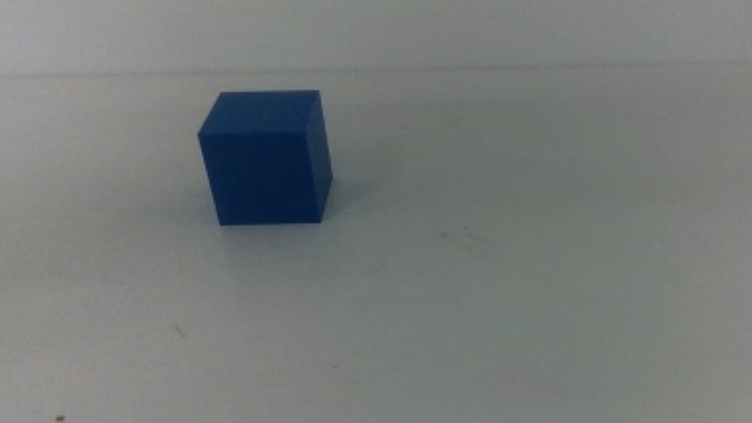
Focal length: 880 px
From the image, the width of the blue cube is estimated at 6.2 cm.
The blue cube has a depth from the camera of 42.6 cm.
